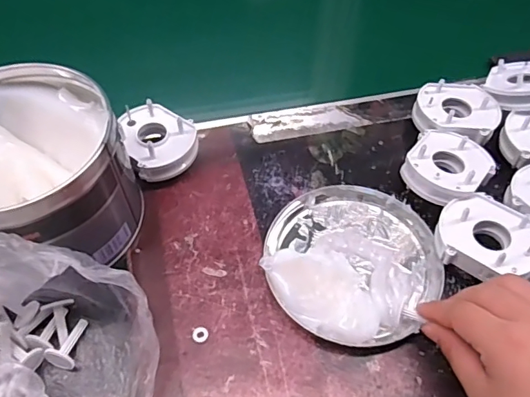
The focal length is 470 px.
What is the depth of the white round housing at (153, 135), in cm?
40.0
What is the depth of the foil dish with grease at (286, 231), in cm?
34.9
